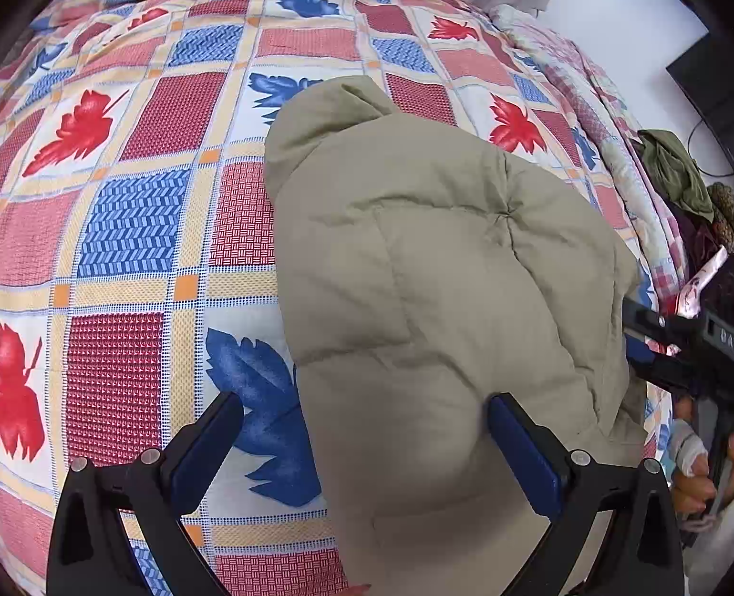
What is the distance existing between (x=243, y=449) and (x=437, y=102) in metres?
0.44

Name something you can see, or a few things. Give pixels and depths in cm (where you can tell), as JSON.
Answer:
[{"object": "checked bedspread", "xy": [123, 231], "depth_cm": 16.8}, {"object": "puffy khaki jacket", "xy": [438, 289]}]

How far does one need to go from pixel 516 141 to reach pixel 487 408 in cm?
37.6

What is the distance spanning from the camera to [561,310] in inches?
5.22

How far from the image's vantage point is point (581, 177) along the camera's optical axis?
0.35 m

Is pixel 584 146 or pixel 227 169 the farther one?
pixel 584 146

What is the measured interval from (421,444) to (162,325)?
17.5 centimetres

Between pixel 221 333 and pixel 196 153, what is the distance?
0.17m

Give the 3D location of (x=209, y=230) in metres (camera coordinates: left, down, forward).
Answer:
(0.115, -0.050, 0.189)

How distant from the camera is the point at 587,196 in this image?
33.9cm

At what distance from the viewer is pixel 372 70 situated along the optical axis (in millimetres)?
307

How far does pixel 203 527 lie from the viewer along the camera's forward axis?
0.13m

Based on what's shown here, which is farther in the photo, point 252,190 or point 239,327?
point 252,190

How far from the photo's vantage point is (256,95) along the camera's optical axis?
24.9 cm

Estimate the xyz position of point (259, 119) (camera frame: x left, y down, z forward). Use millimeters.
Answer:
(105, -178, 239)

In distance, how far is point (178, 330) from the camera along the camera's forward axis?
166 mm

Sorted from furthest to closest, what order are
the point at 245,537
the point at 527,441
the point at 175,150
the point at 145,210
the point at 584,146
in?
the point at 584,146 > the point at 175,150 > the point at 145,210 > the point at 245,537 > the point at 527,441

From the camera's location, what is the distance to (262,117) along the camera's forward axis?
241 mm
